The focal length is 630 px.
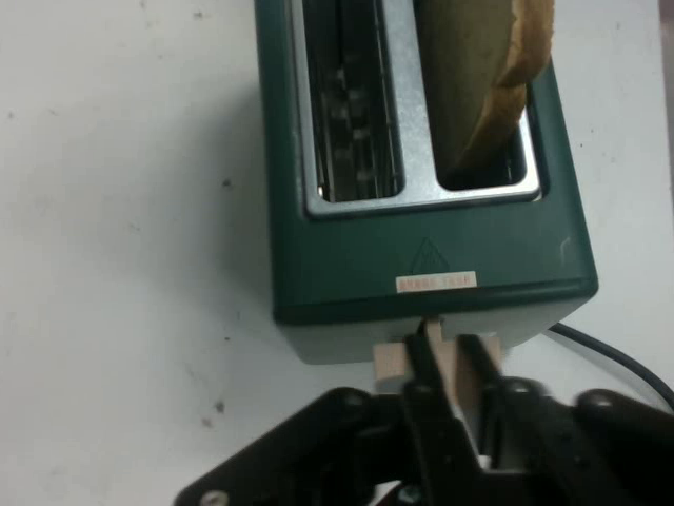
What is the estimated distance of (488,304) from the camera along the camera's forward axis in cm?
24.3

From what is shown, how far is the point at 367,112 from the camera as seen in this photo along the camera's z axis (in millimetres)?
356

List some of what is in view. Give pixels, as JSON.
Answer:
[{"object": "lever", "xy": [449, 365]}]

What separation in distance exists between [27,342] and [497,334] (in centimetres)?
28.9

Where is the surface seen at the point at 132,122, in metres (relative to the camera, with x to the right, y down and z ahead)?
(-0.144, -0.091, 0.448)

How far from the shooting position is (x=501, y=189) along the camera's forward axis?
0.825 feet

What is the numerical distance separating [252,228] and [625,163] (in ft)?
0.816

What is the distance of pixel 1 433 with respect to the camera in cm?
38.8

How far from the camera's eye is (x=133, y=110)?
17.76 inches

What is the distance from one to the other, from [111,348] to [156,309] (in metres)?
0.036

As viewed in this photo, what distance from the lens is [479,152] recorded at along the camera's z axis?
0.280 metres

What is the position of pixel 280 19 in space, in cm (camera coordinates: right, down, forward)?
(-2.5, -10.3, 28.2)

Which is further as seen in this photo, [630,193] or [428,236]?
[630,193]

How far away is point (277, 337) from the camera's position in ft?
1.305

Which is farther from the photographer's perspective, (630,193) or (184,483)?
(630,193)

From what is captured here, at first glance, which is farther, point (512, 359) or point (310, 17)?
point (512, 359)

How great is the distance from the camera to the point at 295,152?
26.1cm

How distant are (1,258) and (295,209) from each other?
0.870 ft
